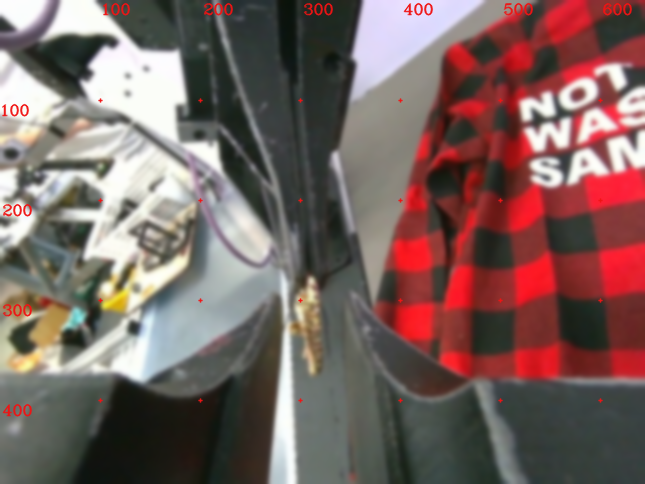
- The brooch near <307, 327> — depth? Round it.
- Approximately 0.14 m.
